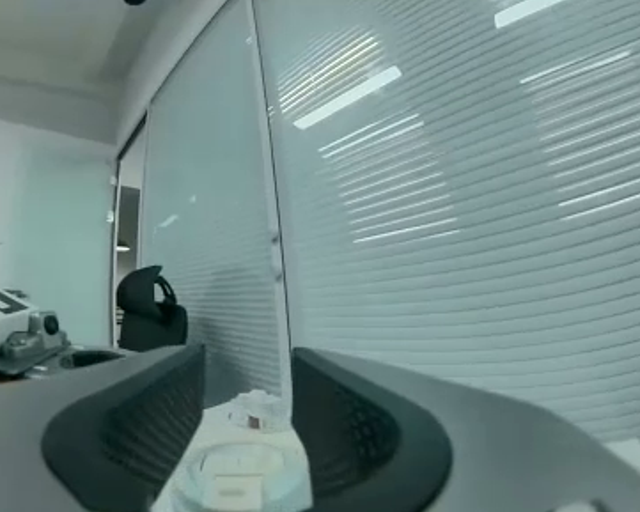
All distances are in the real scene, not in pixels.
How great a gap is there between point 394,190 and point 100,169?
2.61 m

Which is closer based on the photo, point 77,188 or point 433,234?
point 433,234

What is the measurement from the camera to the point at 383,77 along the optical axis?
0.54 meters

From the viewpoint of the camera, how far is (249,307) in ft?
2.46

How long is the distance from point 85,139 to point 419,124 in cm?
278.8

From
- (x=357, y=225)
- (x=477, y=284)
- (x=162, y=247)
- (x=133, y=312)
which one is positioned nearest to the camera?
(x=477, y=284)

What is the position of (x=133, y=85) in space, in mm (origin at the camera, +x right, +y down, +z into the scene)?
(-1667, -1595, 1784)

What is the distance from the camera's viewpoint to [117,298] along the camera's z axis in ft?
2.69

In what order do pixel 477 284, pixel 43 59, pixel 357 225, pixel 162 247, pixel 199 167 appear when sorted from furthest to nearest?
pixel 43 59 > pixel 162 247 > pixel 199 167 > pixel 357 225 > pixel 477 284

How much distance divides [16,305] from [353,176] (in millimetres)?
598

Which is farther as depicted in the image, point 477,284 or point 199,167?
point 199,167

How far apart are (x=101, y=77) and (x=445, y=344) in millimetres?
3521

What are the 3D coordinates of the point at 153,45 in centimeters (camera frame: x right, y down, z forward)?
(-132.8, -181.0, 156.0)

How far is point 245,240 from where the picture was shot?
771mm

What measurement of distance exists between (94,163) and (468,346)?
2845 millimetres

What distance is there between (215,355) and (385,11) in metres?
1.12

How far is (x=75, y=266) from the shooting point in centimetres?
162.4

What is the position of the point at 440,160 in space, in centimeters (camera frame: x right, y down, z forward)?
(22.8, -16.8, 48.0)

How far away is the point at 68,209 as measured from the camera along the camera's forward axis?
1.60 meters

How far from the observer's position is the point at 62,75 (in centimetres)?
150.4

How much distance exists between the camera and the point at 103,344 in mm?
1745

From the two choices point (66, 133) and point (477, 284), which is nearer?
point (477, 284)

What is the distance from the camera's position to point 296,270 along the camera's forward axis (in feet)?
2.16
